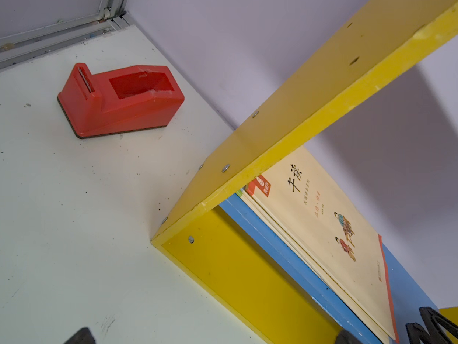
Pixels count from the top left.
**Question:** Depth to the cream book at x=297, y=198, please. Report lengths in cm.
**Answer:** 29.0 centimetres.

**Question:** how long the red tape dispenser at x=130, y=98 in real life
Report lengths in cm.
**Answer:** My estimate is 15.6 centimetres.

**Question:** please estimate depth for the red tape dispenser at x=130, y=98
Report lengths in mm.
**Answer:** About 318 millimetres from the camera.

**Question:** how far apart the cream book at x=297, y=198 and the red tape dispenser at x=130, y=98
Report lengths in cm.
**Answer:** Somewhere around 23.9 centimetres.

